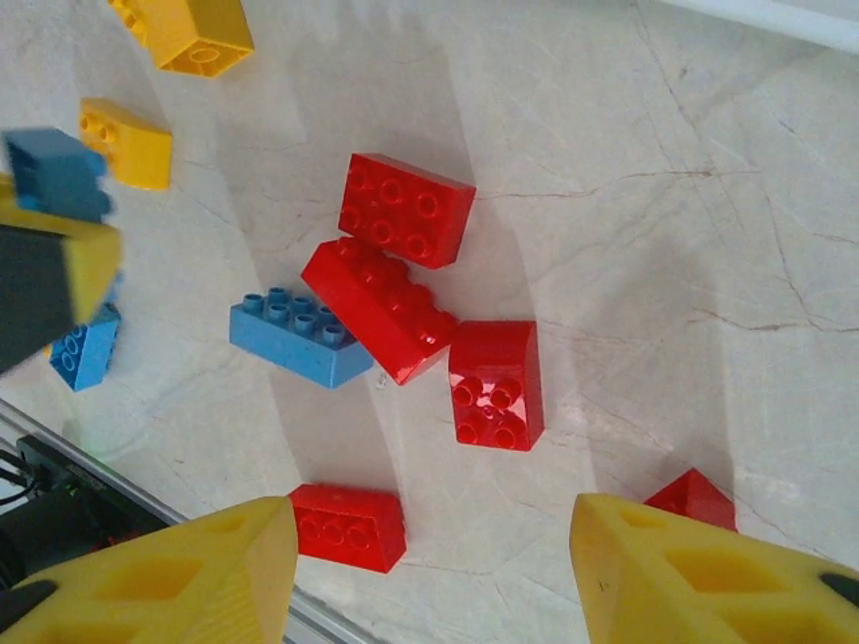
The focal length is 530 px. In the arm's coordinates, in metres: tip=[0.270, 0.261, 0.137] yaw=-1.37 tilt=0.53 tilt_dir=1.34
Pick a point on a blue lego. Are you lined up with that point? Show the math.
Blue lego: at (297, 334)
Where the gripper would land: (585, 344)
Offset right in the image ≈ -0.117 m
Offset up in the image ≈ -0.003 m
Image right, in the arm's axes = (cos(yaw), sin(yaw)) = (cos(-1.37), sin(-1.37)) = (0.199, -0.980)
Image up, in the arm's axes = (-sin(yaw), cos(yaw)) = (0.980, 0.199)
Move = offset right * image right + offset up * image up = -0.117 * (0.199, -0.980) + (-0.003) * (0.980, 0.199) = (-0.026, 0.114) m
New position = tip + move = (0.270, 0.261) + (-0.026, 0.114) = (0.244, 0.375) m
Length of the move = sqrt((-0.026)^2 + 0.114^2) = 0.117 m
Lined up (within 0.02 m)? 0.117 >= 0.02, so no
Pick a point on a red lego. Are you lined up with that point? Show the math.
Red lego: at (404, 208)
Where the gripper would land: (585, 344)
Offset right in the image ≈ -0.066 m
Offset up in the image ≈ 0.051 m
Image right, in the arm's axes = (cos(yaw), sin(yaw)) = (cos(-1.37), sin(-1.37)) = (0.199, -0.980)
Image up, in the arm's axes = (-sin(yaw), cos(yaw)) = (0.980, 0.199)
Move = offset right * image right + offset up * image up = -0.066 * (0.199, -0.980) + 0.051 * (0.980, 0.199) = (0.037, 0.075) m
New position = tip + move = (0.270, 0.261) + (0.037, 0.075) = (0.307, 0.336) m
Length of the move = sqrt(0.037^2 + 0.075^2) = 0.084 m
Lined up (within 0.02 m)? 0.084 >= 0.02, so no
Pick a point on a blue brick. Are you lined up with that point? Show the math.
Blue brick: at (82, 354)
Where the gripper would land: (585, 344)
Offset right in the image ≈ -0.313 m
Offset up in the image ≈ -0.041 m
Image right, in the arm's axes = (cos(yaw), sin(yaw)) = (cos(-1.37), sin(-1.37)) = (0.199, -0.980)
Image up, in the arm's axes = (-sin(yaw), cos(yaw)) = (0.980, 0.199)
Move = offset right * image right + offset up * image up = -0.313 * (0.199, -0.980) + (-0.041) * (0.980, 0.199) = (-0.102, 0.299) m
New position = tip + move = (0.270, 0.261) + (-0.102, 0.299) = (0.168, 0.560) m
Length of the move = sqrt((-0.102)^2 + 0.299^2) = 0.316 m
Lined up (within 0.02 m)? 0.316 >= 0.02, so no
